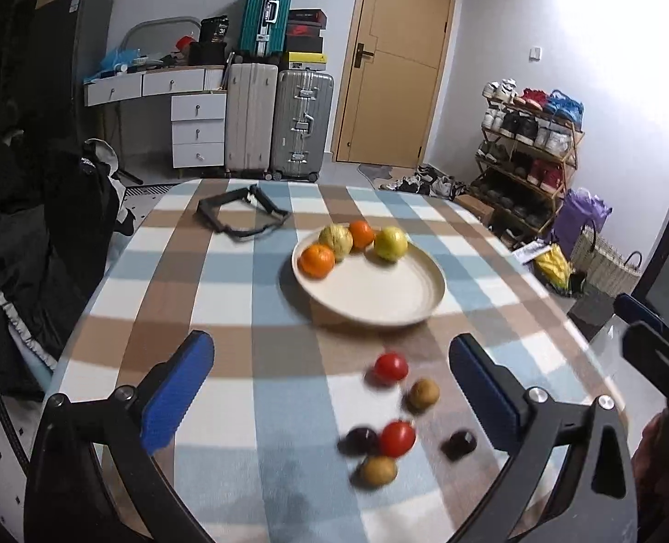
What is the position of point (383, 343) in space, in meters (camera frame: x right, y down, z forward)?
(0.052, 0.078, 0.295)

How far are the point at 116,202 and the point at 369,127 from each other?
7.214 ft

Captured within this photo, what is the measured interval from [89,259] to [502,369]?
2.601ft

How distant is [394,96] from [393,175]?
745mm

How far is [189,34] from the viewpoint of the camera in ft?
4.205

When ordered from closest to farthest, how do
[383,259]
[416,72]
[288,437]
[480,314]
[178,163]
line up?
[288,437], [480,314], [383,259], [178,163], [416,72]

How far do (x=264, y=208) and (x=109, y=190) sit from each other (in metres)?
0.537

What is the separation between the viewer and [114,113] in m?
1.418

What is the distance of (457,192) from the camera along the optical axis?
1.974 meters

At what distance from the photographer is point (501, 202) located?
1.529 metres

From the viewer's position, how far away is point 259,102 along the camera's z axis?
1.456 m

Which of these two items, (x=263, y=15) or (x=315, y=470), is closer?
(x=315, y=470)

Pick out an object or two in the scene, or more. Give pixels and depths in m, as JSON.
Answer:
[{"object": "small red tomato", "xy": [390, 368], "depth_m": 0.243}, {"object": "round cream plate", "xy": [412, 303], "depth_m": 0.348}]

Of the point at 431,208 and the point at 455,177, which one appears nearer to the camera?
the point at 431,208

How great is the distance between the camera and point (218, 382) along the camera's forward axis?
225mm

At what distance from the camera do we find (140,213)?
1231 millimetres

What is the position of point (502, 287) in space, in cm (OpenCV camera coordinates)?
(28.0, 3.1, 41.3)

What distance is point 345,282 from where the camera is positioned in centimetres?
36.2
